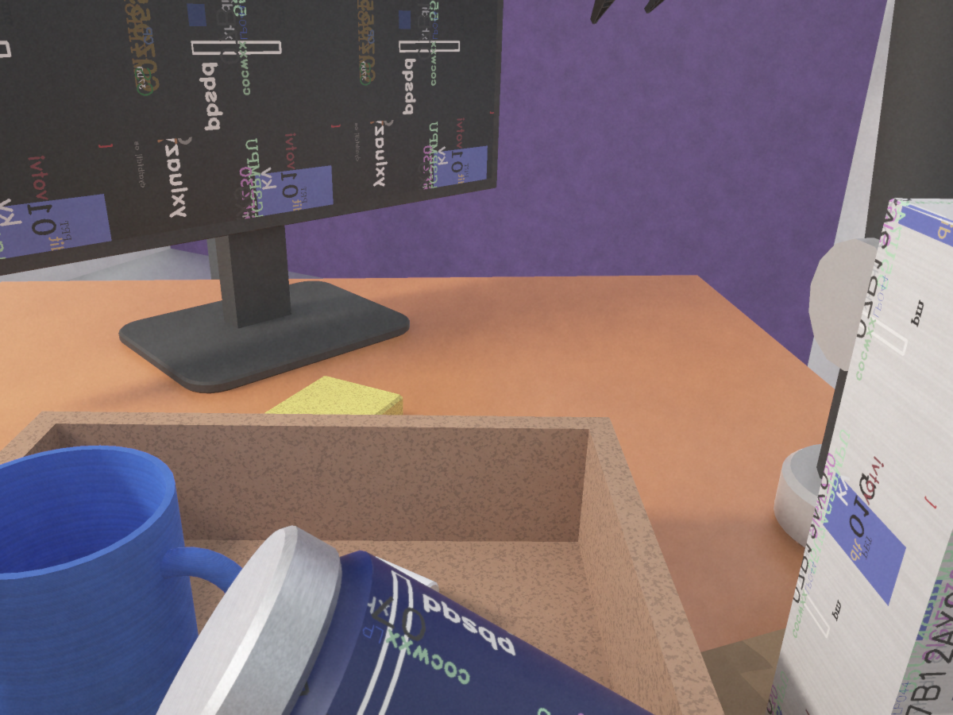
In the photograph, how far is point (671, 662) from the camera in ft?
0.85

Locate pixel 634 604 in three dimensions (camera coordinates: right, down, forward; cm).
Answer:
(6.2, 9.7, 30.3)

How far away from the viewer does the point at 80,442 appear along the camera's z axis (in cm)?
40.0

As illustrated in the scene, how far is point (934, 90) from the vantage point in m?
0.35

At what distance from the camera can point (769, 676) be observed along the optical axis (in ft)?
1.16

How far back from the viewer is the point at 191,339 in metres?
0.67

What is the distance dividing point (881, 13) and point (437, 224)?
1625 mm

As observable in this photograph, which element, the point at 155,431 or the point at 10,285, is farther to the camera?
the point at 10,285

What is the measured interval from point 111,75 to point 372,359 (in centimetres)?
28.7

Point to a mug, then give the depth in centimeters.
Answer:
[103,600], 25.4 centimeters

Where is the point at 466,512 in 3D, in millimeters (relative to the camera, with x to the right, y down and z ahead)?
(-5, 84, 424)

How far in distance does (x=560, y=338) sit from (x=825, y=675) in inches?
18.63

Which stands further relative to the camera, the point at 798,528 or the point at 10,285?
the point at 10,285

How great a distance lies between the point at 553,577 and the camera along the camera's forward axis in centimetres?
40.6

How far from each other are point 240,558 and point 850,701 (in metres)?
0.30

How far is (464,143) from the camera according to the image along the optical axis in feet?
2.64

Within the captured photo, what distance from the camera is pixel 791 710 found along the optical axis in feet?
0.94

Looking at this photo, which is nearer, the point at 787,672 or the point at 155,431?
the point at 787,672
